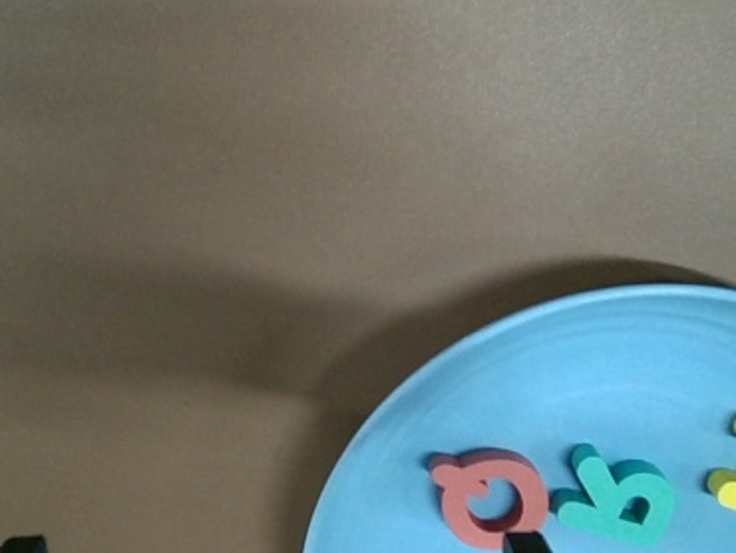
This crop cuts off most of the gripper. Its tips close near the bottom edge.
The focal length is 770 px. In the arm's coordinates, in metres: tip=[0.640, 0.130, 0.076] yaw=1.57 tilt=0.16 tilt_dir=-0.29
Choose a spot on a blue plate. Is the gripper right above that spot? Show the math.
Blue plate: at (635, 370)
Where the gripper would land: (302, 390)
Offset right in the image ≈ 0.100 m
Offset up in the image ≈ 0.008 m
Image right, in the arm's axes = (cos(yaw), sin(yaw)) = (cos(1.57), sin(1.57)) = (0.001, 1.000)
Image up, in the arm's axes = (-sin(yaw), cos(yaw)) = (-1.000, 0.001)
Move = offset right × image right + offset up × image up = 0.100 × (0.001, 1.000) + 0.008 × (-1.000, 0.001) = (-0.008, 0.100) m
New position = tip + move = (0.640, 0.130) + (-0.008, 0.100) = (0.632, 0.230) m
Length of the move = √((-0.008)² + 0.100²) = 0.100 m
Lined up (within 0.02 m)? 0.100 ≥ 0.02, so no
